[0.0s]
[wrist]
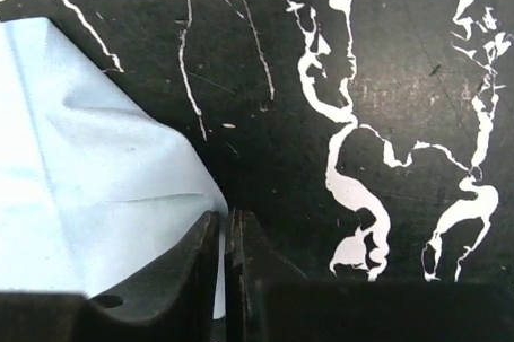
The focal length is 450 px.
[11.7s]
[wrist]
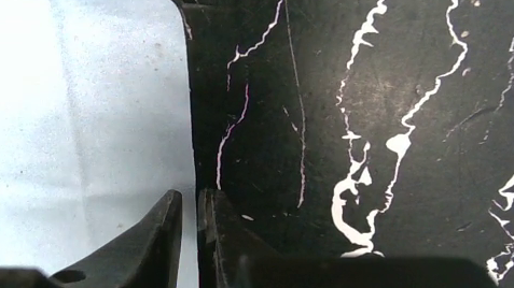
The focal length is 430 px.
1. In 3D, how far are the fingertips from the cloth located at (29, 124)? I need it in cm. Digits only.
6
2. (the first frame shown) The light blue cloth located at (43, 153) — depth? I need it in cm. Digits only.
18
